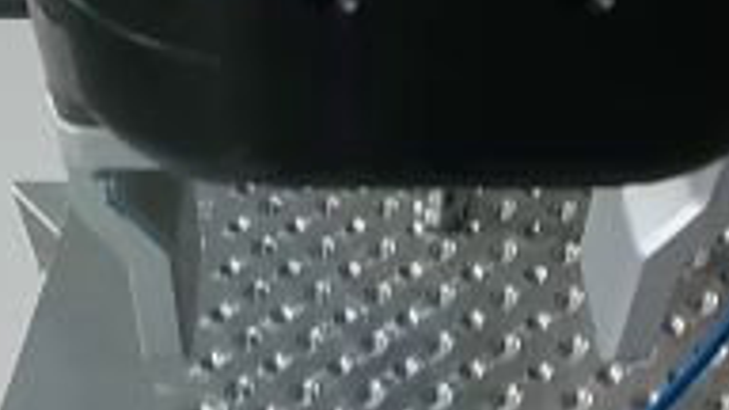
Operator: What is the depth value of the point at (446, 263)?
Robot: Looks like 38.0 cm.
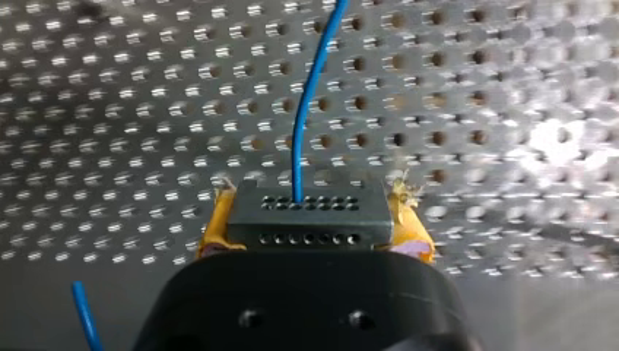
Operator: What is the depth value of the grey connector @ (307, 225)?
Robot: Looks like 11.3 cm.
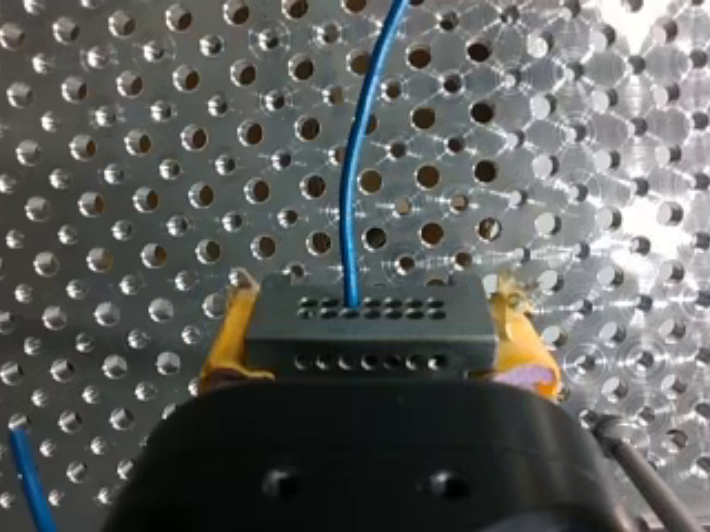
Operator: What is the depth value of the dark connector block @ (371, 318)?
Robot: Looks like 12.0 cm.
